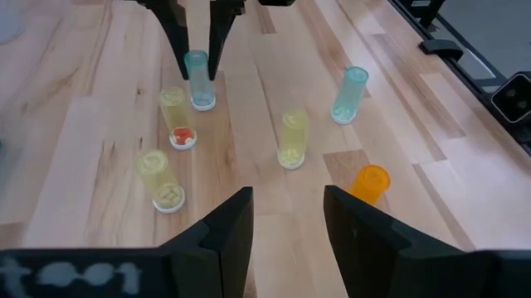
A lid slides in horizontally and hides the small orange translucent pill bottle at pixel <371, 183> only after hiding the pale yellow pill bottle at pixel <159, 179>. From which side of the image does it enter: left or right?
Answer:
left
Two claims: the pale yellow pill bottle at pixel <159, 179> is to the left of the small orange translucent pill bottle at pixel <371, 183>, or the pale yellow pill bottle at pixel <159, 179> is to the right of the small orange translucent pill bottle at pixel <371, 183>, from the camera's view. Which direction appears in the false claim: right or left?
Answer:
right
